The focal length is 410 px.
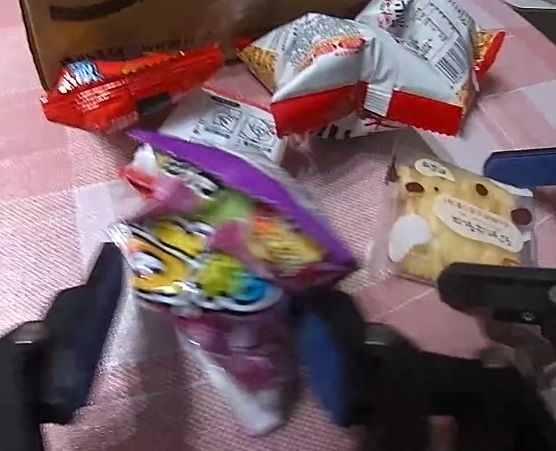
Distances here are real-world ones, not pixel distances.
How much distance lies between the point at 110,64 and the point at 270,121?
77mm

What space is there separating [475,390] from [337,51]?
5.48 inches

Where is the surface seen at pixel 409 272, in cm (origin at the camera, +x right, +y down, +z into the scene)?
(5.4, 2.1, 16.2)

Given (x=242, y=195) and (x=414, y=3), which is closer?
(x=242, y=195)

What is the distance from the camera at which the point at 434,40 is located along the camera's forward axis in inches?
8.97

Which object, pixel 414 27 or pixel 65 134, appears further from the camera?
pixel 414 27

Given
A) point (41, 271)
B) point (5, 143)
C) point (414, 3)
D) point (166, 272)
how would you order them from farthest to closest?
point (414, 3) > point (5, 143) > point (41, 271) > point (166, 272)

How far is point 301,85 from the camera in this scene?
0.160m

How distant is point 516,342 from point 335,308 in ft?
0.373

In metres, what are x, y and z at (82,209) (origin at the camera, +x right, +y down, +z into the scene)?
(-0.088, -0.005, 0.173)

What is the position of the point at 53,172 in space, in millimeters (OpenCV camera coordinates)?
(-110, -23, 180)

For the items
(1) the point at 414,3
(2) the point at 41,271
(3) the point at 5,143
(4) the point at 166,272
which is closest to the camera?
(4) the point at 166,272

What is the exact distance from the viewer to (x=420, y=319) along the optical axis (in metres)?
0.155

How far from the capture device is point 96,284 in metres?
0.094

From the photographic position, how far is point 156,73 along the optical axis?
0.159 metres

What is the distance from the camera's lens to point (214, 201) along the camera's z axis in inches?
4.11

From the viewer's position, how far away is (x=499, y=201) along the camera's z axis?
6.43 inches

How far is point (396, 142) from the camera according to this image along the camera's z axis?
0.695 ft

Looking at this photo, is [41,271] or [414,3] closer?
[41,271]

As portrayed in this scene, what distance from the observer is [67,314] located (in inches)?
3.24

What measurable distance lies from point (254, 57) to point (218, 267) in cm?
15.9

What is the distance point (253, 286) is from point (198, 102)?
0.387 ft

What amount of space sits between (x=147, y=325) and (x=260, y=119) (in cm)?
10.4
